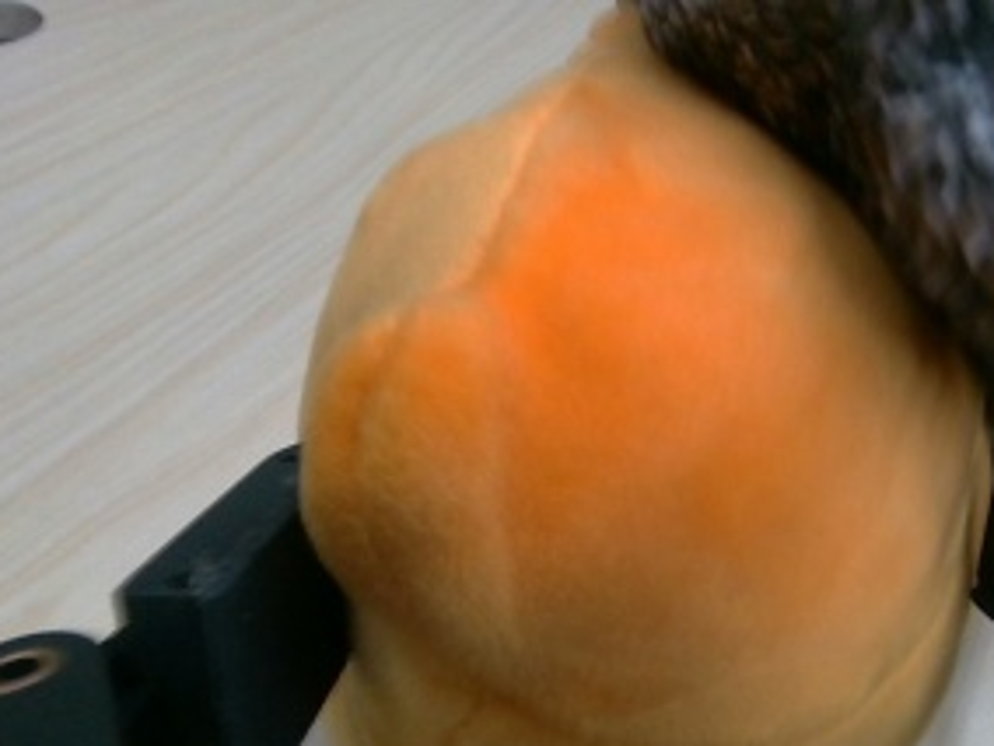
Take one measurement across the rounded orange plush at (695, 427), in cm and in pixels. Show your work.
Real size ≈ 7.1 cm
Edges: (306, 427), (981, 427)
Apparent size = 981 − 306 = 675 px
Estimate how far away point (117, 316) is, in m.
0.236
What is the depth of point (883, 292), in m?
0.076
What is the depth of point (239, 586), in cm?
6.6
